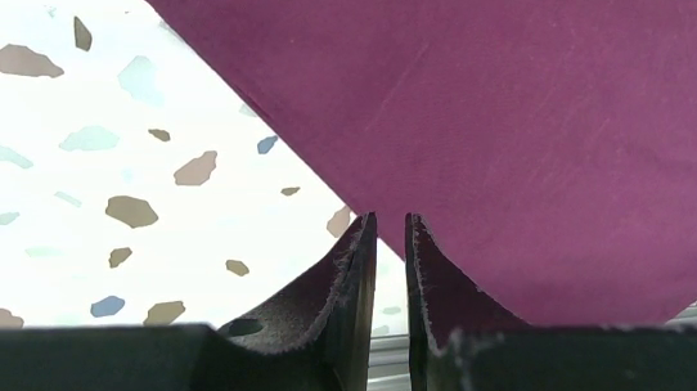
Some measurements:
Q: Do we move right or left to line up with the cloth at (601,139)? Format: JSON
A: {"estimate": "right"}
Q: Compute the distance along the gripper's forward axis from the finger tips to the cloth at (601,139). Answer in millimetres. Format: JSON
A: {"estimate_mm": 105}
